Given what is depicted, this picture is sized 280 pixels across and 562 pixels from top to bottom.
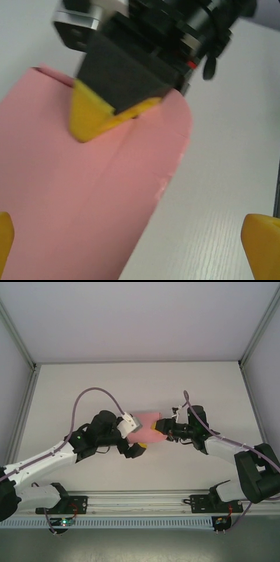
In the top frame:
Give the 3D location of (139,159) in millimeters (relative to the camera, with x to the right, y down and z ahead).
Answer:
(0, 13, 157)

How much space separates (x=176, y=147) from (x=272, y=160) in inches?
9.95

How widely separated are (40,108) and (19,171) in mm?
50

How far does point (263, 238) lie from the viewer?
3.27 inches

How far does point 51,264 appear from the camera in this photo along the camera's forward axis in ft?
0.45

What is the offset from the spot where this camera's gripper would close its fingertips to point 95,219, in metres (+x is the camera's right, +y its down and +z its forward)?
(-0.025, 0.016, 0.053)

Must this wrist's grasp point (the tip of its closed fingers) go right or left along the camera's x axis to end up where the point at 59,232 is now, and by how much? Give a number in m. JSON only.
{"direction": "left", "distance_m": 0.048}

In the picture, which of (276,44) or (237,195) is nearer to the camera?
(237,195)

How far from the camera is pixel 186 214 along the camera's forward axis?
28.1cm

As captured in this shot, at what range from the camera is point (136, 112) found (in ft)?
0.50

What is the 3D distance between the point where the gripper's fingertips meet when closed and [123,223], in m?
0.06

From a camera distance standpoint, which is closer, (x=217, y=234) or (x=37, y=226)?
(x=37, y=226)

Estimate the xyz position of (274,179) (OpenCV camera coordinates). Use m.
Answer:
(0.186, 0.055, 0.327)

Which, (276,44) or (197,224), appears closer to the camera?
(197,224)

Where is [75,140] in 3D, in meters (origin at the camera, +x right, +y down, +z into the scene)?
(-0.046, 0.000, 0.164)

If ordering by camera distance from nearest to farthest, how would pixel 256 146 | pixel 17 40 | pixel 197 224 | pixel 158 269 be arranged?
pixel 158 269, pixel 197 224, pixel 256 146, pixel 17 40

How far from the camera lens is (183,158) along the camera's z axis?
324mm

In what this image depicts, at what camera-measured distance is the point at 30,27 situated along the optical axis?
1.441 feet

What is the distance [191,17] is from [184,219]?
0.21 m

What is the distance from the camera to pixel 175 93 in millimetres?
164

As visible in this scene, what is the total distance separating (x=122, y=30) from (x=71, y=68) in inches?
10.42

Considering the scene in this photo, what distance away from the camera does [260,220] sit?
86 mm

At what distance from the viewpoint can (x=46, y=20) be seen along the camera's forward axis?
45.8 cm

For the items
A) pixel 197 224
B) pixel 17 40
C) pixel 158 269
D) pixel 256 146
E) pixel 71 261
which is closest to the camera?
pixel 71 261

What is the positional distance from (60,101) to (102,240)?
0.343 feet

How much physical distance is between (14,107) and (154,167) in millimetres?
117

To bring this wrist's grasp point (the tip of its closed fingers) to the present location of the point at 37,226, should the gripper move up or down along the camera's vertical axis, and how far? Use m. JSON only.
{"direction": "down", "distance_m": 0.021}
